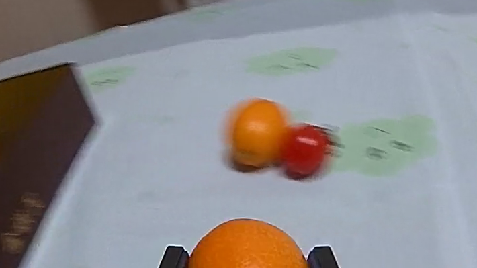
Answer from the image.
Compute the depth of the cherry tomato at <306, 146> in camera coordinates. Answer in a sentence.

The camera is separated from the cherry tomato at <306, 146> by 20.8 cm.

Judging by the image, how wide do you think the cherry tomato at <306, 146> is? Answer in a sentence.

To grasp the cherry tomato at <306, 146>, the gripper must open about 2.3 cm.

